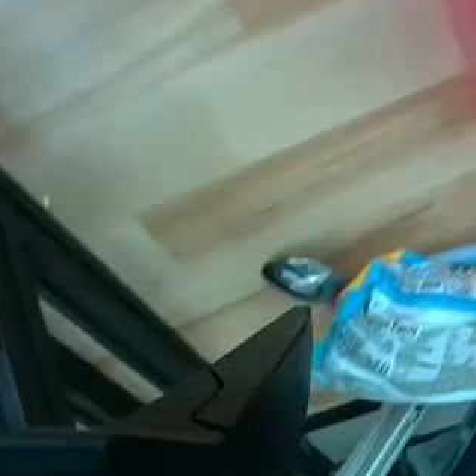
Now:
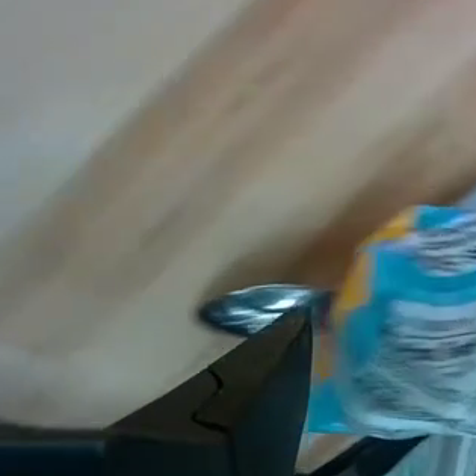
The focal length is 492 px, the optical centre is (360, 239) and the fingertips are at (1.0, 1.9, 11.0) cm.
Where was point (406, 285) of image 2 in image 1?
[385, 288]
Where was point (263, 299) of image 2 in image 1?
[304, 271]
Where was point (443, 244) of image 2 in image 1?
[411, 274]
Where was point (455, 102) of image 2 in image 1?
[444, 197]
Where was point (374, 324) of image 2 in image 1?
[361, 302]
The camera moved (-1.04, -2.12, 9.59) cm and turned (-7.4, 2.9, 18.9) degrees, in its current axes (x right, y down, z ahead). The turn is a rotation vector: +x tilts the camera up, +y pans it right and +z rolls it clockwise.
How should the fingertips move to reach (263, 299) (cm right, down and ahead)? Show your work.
Match in image 1: (304, 271)
Lens distortion: small
Corrected for the turn = (304, 271) rotated by (7.4, -2.9, -18.9) degrees = (282, 229)
Disparity in y = 229 - 299 = -70 px
Pixels from centre = 229 - 239 = -10 px
Depth = (focal length × move down - pixels from centre × move ahead) / disparity = (492 × (-2.12) - (-10) × 9.59) / (-70) = (-1043.04 - (-95.9)) / (-70) = -947.14 / (-70) = 13.5 cm
Right of the camera = (x - centre x) × depth / focal length = (263 - 360) × 13.5 / 492 = -2.7 cm
Down from the camera = (y - centre y) × depth / focal length = (299 - 239) × 13.5 / 492 = 1.6 cm
From the fingertips = (right, down, depth) - fingertips = (-2.7, 1.6, 13.5) - (1.0, 1.9, 11.0) = (-3.7, -0.3, 2.5) cm
Would the fingertips close on that exact spot? no
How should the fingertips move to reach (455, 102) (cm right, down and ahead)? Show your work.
Match in image 1: (444, 197)
Lens distortion: small
Corrected for the turn = (444, 197) rotated by (7.4, -2.9, -18.9) degrees = (392, 112)
Disparity in x = 392 - 455 = -63 px
Pixels from centre = 392 - 360 = 32 px
Depth = (focal length × move right - pixels from centre × move ahead) / disparity = (492 × (-1.04) - 32 × 9.59) / (-63) = (-511.68 - 306.88) / (-63) = -818.56 / (-63) = 13.0 cm
Right of the camera = (x - centre x) × depth / focal length = (455 - 360) × 13.0 / 492 = 2.5 cm
Down from the camera = (y - centre y) × depth / focal length = (102 - 239) × 13.0 / 492 = -3.6 cm
From the fingertips = (right, down, depth) - fingertips = (2.5, -3.6, 13.0) - (1.0, 1.9, 11.0) = (1.5, -5.5, 2.0) cm
Would the fingertips close on that exact spot? no
